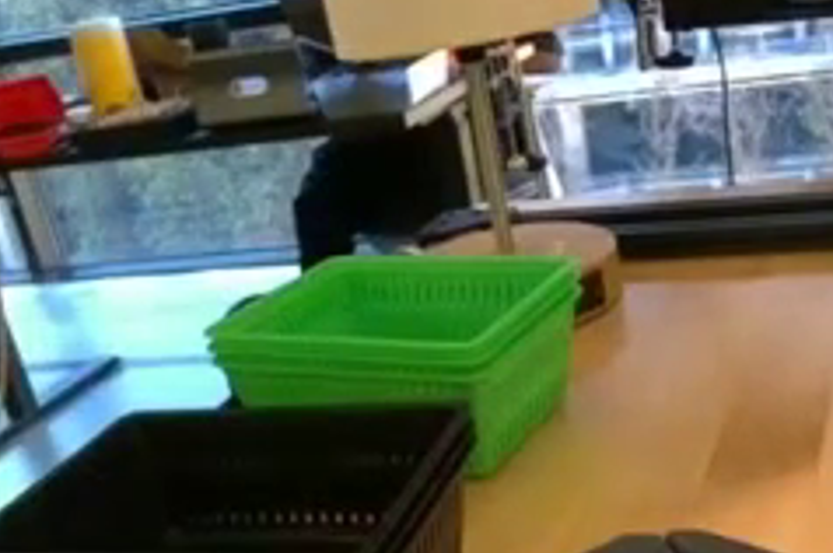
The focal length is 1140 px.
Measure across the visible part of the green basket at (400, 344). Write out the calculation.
Real size ≈ 16.8 cm
Edge pixels: (218, 359), (567, 368)
Size in the image = √((567 - 218)² + (368 - 359)²) = 349 px
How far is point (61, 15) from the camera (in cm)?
379.5
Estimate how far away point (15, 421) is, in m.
3.11
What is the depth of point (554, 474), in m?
0.52
